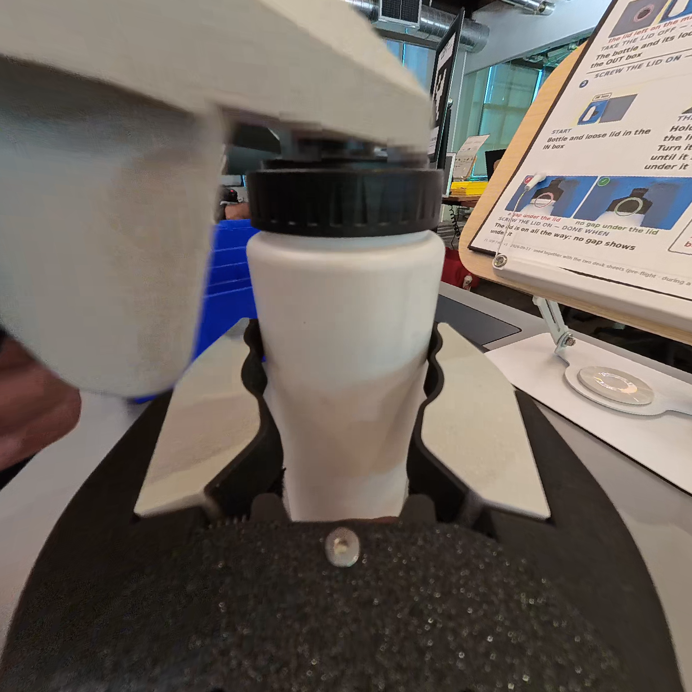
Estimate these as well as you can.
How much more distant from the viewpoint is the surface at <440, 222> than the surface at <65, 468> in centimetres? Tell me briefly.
Depth difference is 404.6 centimeters.
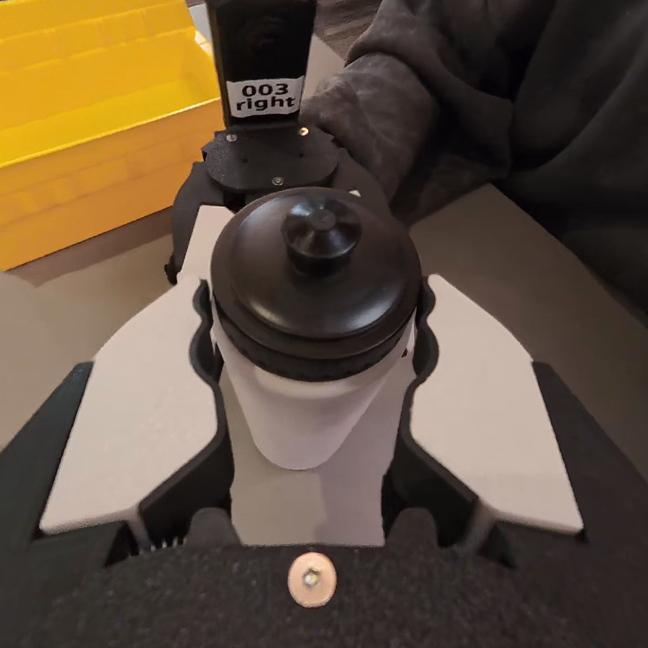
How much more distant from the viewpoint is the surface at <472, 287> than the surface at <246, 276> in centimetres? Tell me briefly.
Depth difference is 26.0 centimeters.
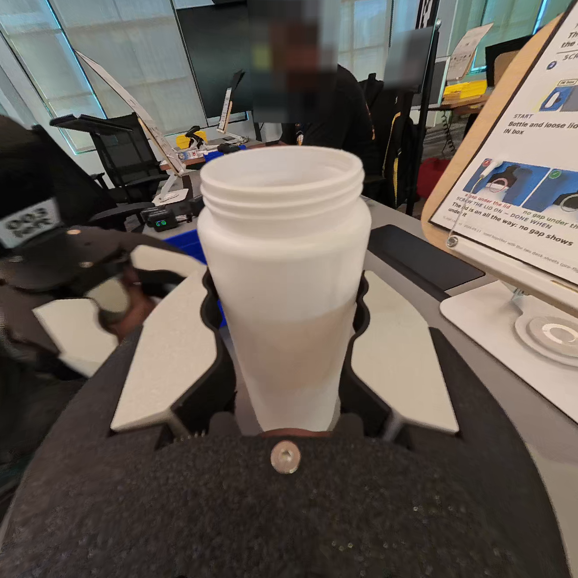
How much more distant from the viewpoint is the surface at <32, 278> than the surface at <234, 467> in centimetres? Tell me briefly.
Depth difference is 11.4 centimeters.
